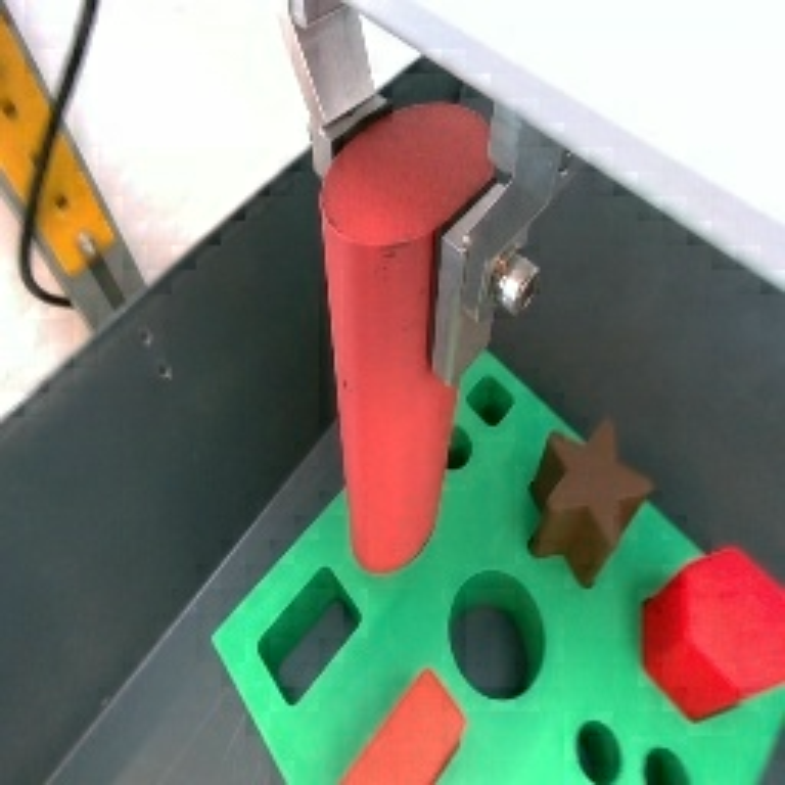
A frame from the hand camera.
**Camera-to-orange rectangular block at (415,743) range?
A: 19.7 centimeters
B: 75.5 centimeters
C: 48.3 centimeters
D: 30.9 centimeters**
A: 19.7 centimeters

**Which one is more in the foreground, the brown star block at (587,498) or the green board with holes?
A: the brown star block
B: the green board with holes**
A: the brown star block

